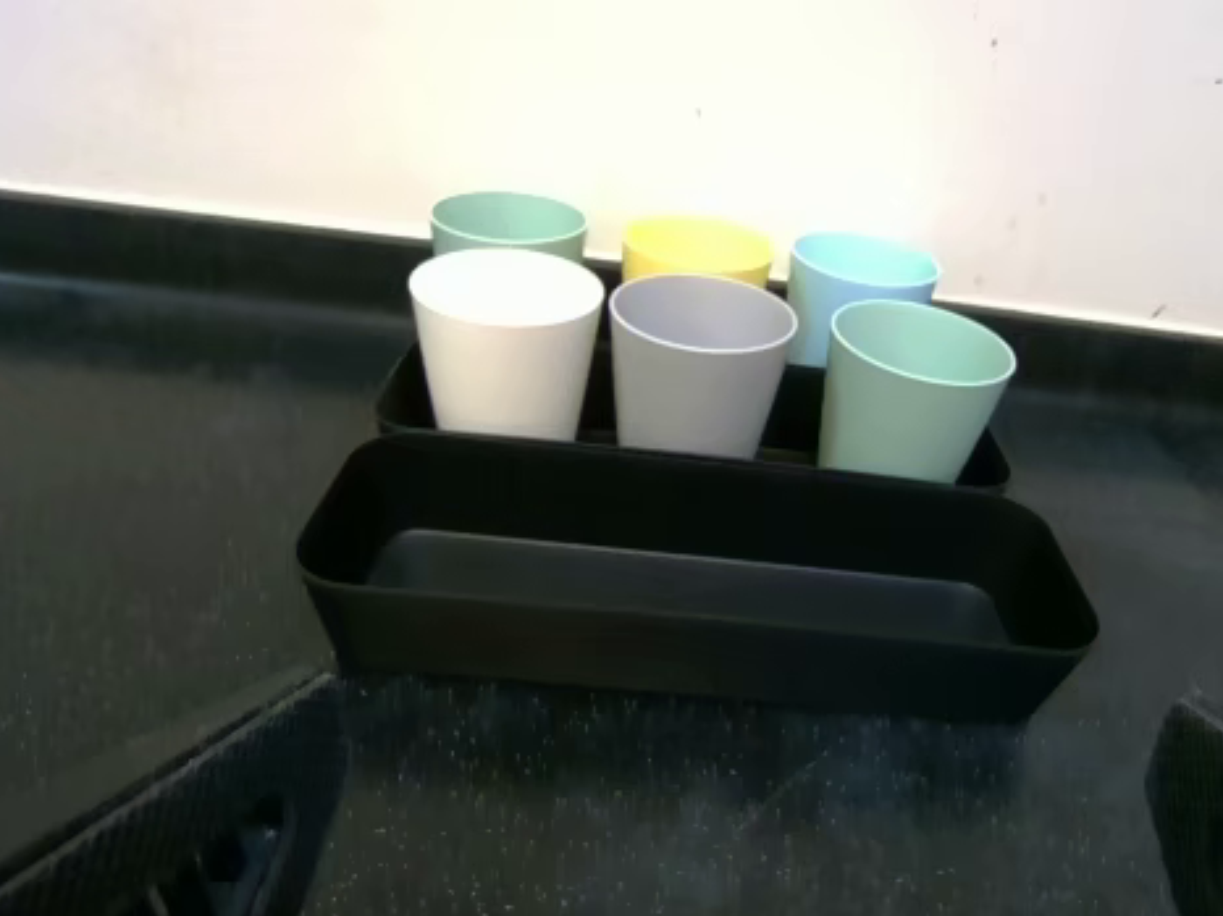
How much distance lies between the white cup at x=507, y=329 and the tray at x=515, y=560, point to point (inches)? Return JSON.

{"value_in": 3.6}

